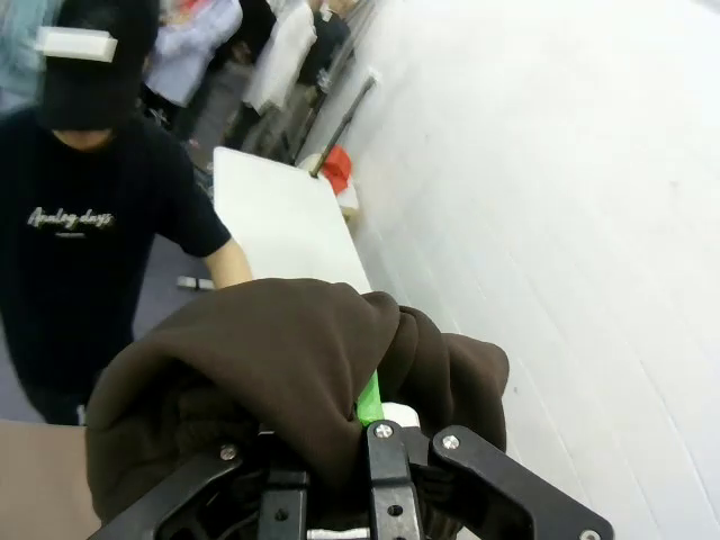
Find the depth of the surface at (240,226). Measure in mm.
About 1408 mm from the camera.
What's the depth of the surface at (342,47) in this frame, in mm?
I'd say 2554 mm.
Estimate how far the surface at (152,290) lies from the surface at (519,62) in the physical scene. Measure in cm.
Roughly 216.7 cm in a straight line.
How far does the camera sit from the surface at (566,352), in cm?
130.9 cm.
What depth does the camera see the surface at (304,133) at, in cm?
The camera is 266.6 cm from the surface at (304,133).
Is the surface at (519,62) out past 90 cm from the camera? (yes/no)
Yes
